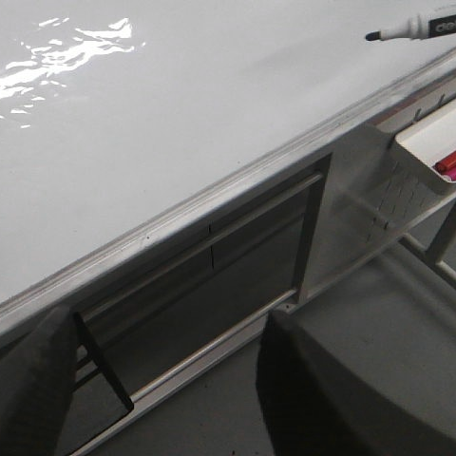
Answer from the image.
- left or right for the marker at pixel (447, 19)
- right
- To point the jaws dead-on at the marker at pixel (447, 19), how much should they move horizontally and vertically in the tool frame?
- 14.4 cm right and 7.8 cm up
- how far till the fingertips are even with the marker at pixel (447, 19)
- 15.8 cm
